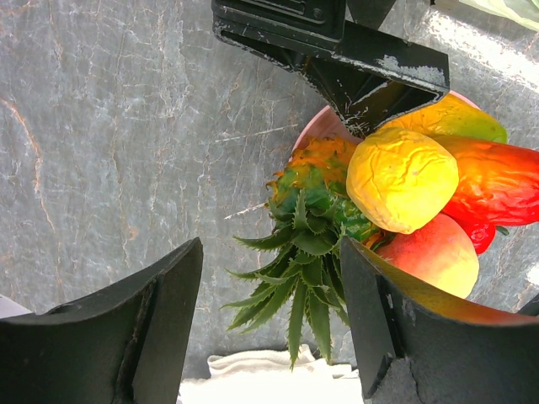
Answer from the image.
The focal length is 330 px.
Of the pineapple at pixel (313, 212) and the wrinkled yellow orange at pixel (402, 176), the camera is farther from the pineapple.
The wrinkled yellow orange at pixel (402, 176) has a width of 5.6cm.
